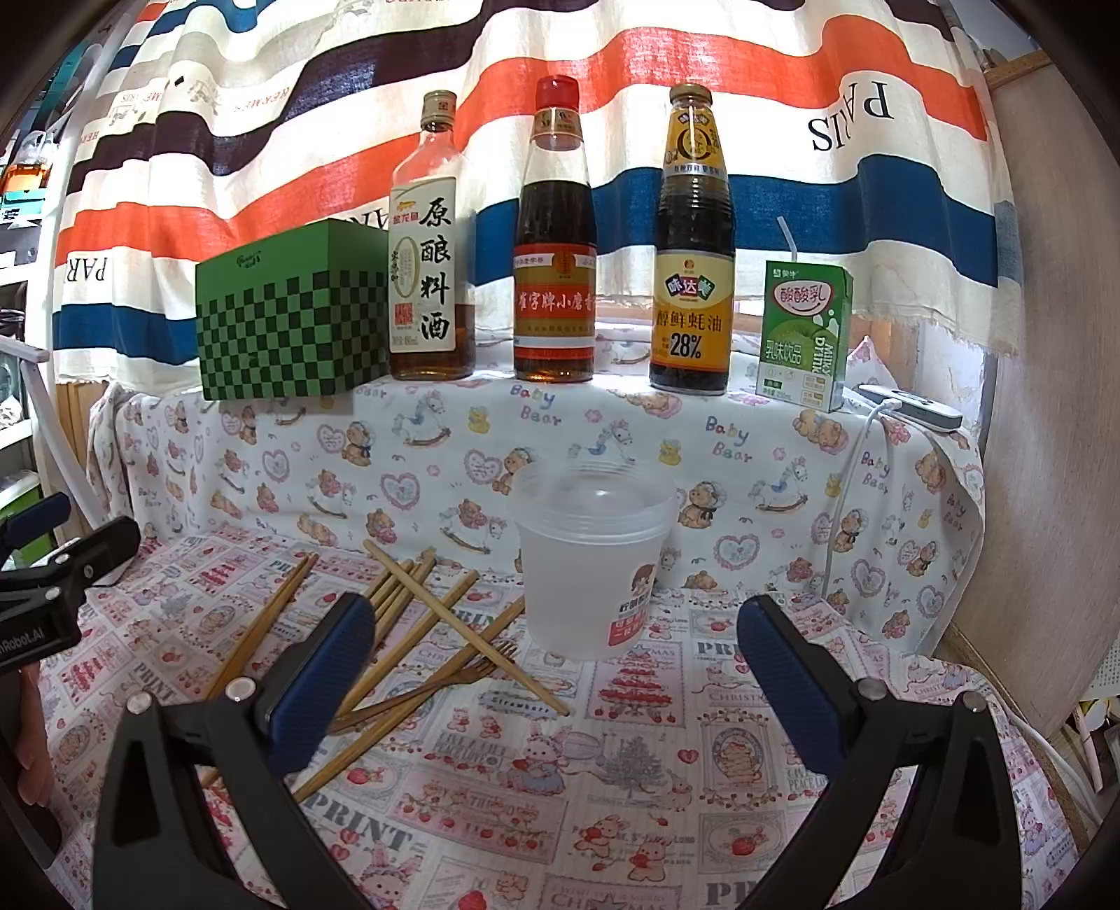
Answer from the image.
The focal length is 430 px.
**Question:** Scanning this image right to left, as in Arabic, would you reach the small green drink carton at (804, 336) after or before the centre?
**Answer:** before

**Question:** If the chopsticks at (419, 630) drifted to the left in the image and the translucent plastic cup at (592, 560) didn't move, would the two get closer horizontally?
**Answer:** no

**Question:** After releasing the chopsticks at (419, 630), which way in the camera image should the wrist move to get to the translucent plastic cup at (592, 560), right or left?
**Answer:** right

